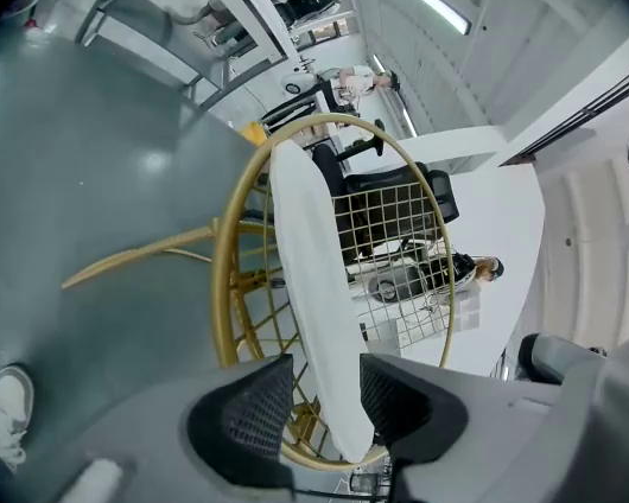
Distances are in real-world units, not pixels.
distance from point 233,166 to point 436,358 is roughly 345 cm
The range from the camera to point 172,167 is 51 cm.
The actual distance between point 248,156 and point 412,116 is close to 531 cm.
